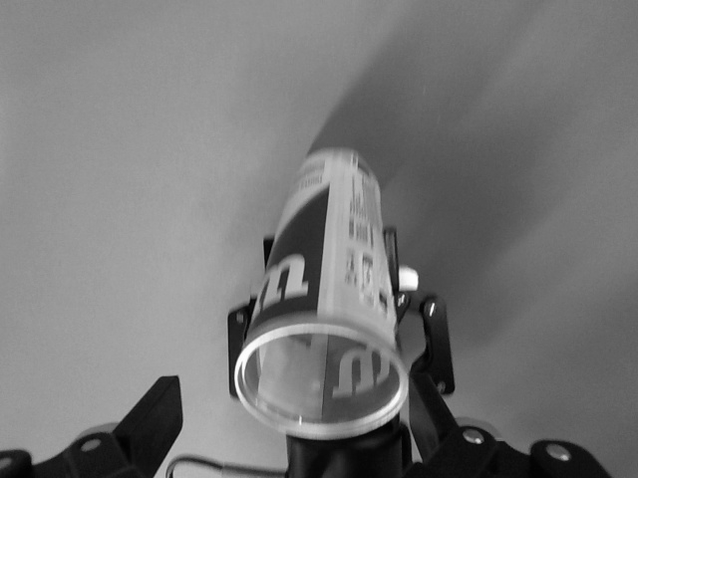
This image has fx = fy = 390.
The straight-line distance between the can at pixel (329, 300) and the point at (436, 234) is 8 inches.
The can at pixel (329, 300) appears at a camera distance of 7 inches.
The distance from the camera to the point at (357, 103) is 12 inches.
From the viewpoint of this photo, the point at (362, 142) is 13 inches away.
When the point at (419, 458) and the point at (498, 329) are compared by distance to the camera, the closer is the point at (419, 458).
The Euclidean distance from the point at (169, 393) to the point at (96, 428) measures 22 inches.
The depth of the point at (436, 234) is 14 inches.
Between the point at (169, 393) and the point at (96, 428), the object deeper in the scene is the point at (96, 428).
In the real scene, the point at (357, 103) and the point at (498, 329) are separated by 12 inches, point to point.
